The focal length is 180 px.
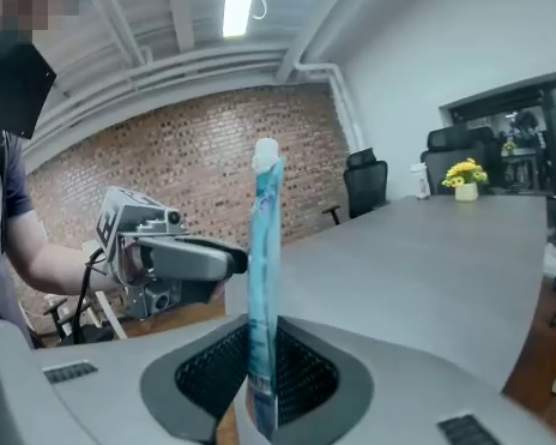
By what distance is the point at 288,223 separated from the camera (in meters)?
2.23

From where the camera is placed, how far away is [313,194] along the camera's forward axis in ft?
7.56

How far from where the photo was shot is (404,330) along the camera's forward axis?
23.3 centimetres

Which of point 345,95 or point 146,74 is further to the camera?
point 345,95

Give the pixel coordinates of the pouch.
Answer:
(265, 251)

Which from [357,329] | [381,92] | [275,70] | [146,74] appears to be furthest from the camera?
[275,70]

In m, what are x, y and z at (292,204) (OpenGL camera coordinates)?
(0.188, 0.224, -2.231)

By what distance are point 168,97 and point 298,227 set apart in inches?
88.42

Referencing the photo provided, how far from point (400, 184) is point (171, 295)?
2305 mm

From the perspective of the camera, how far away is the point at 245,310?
41.7 centimetres

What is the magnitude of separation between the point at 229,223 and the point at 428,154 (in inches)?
80.61

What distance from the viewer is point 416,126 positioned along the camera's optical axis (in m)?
1.41

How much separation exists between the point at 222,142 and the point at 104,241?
202.9 centimetres

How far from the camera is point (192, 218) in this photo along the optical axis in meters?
1.88

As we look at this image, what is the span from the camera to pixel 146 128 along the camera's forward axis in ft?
5.28

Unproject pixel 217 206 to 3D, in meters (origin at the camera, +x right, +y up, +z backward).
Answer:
(-0.683, 0.177, -1.956)

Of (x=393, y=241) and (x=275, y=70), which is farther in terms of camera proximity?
(x=275, y=70)

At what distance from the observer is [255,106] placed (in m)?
1.97
